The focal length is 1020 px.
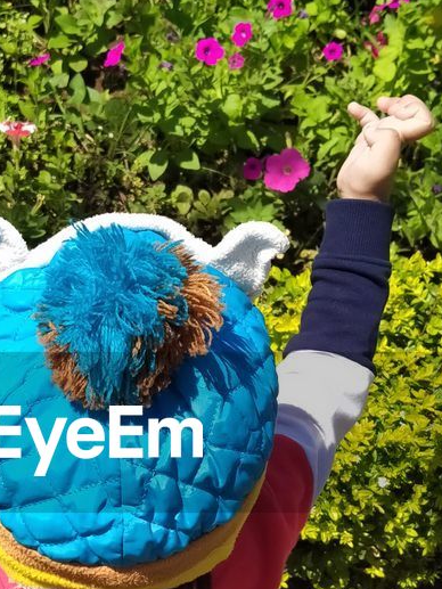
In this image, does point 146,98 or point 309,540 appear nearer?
point 309,540

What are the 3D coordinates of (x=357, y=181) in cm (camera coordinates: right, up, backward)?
(20, 16, -156)

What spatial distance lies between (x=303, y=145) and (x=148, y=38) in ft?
1.95

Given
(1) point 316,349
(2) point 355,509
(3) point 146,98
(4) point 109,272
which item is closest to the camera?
(4) point 109,272

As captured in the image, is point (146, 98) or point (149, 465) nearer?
point (149, 465)

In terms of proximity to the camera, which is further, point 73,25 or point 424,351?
point 73,25

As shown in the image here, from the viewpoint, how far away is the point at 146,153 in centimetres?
333

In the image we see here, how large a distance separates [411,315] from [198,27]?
47.2 inches

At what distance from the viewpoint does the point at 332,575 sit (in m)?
2.60

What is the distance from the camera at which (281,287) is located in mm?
2783

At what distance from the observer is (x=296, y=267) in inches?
133

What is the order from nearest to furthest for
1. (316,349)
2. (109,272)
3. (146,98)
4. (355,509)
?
1. (109,272)
2. (316,349)
3. (355,509)
4. (146,98)

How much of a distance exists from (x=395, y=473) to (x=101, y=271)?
5.61ft

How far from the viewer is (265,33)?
3.28 metres

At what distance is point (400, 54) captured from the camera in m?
3.29

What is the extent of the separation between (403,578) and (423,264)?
86cm

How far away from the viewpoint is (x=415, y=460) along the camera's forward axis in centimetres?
250

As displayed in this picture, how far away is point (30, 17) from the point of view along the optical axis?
11.8 ft

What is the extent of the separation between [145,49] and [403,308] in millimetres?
1240

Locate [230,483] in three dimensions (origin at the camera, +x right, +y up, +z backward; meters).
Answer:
(0.01, -0.19, -1.01)

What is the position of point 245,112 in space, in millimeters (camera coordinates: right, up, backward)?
(66, 537, -3192)

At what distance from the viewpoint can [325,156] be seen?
3.35 metres

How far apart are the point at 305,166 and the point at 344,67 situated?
612 millimetres
